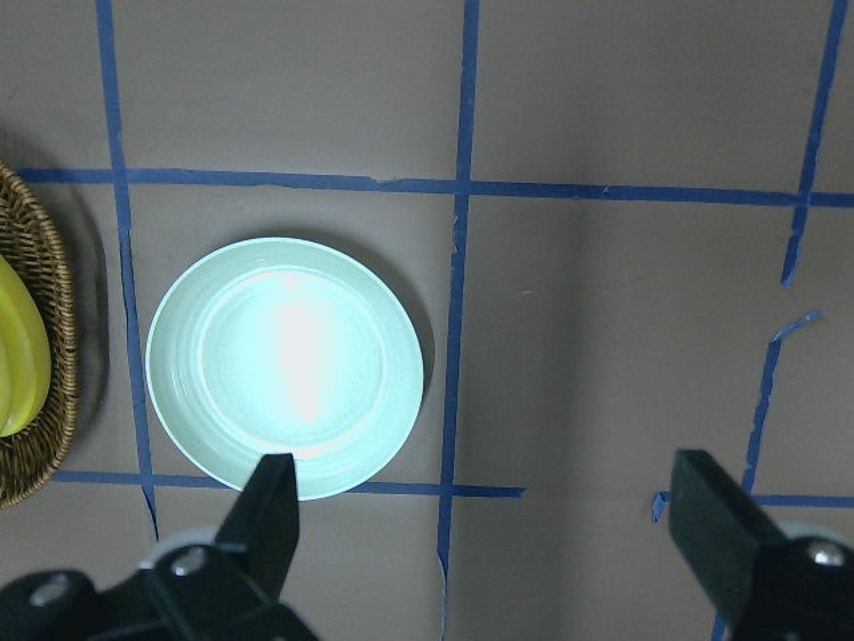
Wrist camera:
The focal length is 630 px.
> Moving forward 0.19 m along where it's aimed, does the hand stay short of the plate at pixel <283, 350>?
yes
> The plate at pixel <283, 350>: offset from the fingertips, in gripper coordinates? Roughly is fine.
left 0.13 m, down 0.05 m and forward 0.29 m
